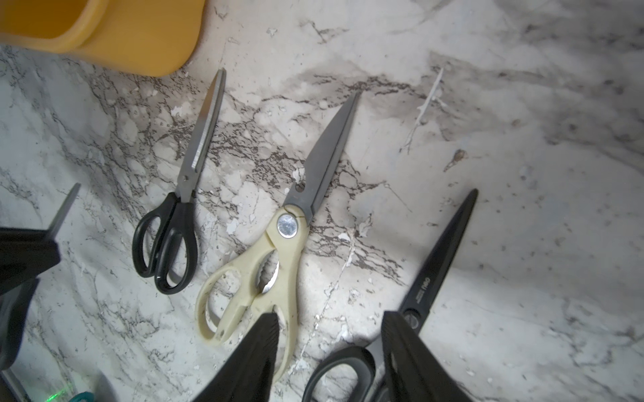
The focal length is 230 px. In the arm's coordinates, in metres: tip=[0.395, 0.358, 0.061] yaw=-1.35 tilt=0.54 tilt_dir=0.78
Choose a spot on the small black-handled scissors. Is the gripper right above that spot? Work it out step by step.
Small black-handled scissors: pixel (175, 211)
Spot straight below the gripper: (346, 286)
Gap right in the image ≈ -0.130 m
Gap up in the image ≈ 0.041 m
Image right, in the arm's axes = (cos(yaw), sin(yaw)) = (cos(-1.35), sin(-1.35)) = (0.219, -0.976)
Image up, in the arm's axes = (-sin(yaw), cos(yaw)) = (0.976, 0.219)
Move = gap right × image right + gap up × image up = -0.130 × (0.219, -0.976) + 0.041 × (0.976, 0.219) = (0.012, 0.136) m
Target = tip + move = (0.395, 0.358) + (0.012, 0.136) = (0.407, 0.494) m
Distance to move = √(0.012² + 0.136²) = 0.137 m
Lined up (within 0.02 m)? 0.137 ≥ 0.02, so no
